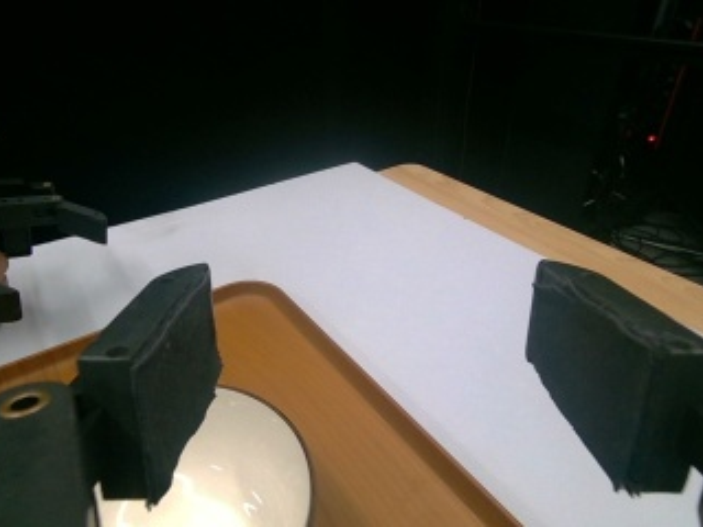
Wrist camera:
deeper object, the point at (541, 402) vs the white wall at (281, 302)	not visible
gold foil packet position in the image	no gold foil packet visible
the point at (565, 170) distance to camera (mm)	1549
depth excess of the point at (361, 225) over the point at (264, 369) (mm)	177
